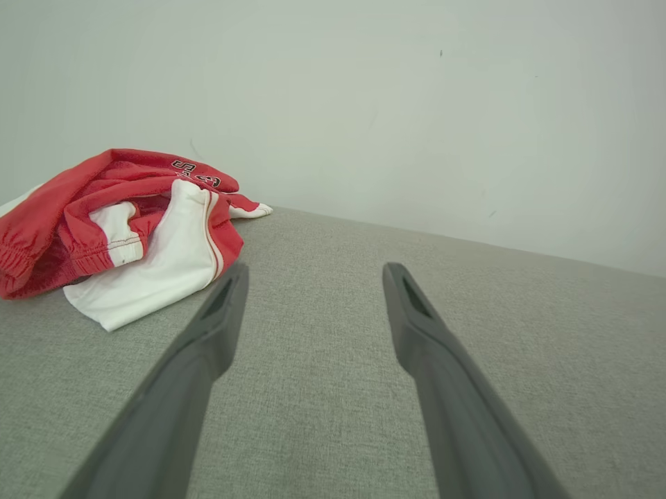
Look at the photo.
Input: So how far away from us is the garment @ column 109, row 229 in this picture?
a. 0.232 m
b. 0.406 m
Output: a.
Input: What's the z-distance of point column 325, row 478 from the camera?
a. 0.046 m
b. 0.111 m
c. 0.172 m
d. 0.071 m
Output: c.
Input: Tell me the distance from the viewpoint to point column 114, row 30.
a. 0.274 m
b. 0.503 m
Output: b.
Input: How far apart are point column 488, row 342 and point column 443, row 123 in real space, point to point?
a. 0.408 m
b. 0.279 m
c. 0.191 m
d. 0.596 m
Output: a.
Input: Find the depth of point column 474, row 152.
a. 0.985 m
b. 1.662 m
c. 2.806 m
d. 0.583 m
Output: d.
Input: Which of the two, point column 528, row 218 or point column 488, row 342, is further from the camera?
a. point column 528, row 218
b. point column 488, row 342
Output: a.
